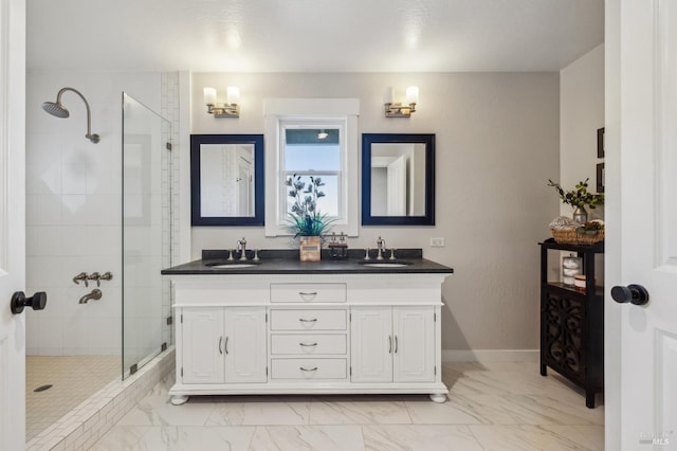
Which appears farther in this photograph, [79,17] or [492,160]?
[492,160]

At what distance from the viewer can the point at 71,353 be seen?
2668 millimetres

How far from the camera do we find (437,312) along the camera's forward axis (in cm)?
214

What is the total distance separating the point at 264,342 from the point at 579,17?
2834 millimetres

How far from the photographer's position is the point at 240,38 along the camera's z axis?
2312mm

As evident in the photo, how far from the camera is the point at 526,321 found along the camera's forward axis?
111 inches

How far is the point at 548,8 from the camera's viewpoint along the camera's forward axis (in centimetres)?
202

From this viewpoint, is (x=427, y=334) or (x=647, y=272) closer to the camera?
(x=647, y=272)

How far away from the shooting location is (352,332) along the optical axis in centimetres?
214

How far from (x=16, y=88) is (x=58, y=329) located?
98.1 inches

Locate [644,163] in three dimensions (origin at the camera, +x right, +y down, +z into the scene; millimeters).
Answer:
(838, -169, 919)

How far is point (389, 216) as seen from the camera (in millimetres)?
2811

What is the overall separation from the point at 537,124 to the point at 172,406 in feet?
11.2

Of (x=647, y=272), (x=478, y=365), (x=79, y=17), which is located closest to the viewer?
(x=647, y=272)

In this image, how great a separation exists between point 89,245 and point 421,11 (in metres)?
2.96

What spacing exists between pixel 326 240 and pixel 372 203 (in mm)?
498

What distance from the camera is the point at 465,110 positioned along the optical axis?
111 inches

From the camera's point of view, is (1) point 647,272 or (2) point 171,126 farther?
(2) point 171,126

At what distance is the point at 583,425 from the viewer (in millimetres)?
1925

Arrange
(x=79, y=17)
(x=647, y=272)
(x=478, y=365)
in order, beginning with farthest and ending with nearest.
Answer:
(x=478, y=365) > (x=79, y=17) > (x=647, y=272)

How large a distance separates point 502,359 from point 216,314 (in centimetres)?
230

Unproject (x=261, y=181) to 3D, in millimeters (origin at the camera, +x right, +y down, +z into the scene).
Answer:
(-637, -365, 2791)

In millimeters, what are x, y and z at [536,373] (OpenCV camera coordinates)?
(1521, 1132, 2578)
